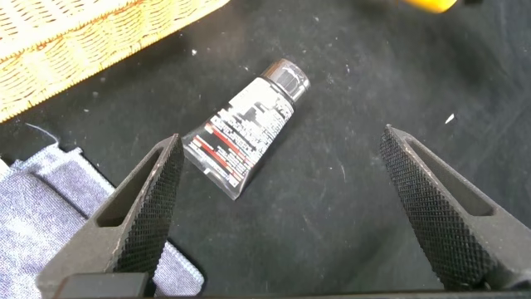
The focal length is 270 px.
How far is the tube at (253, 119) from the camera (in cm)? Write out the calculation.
Real size ~ 13.1 cm
Opposite edges: (205, 173), (299, 68)
Apparent size = sqrt((299 - 205)**2 + (173 - 68)**2) = 141 px
Distance from the camera = focal length * real size / apparent size = 270 * 13.1 / 141 = 25.1 cm
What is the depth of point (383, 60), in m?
0.332
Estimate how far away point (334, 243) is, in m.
0.257
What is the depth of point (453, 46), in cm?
36.8
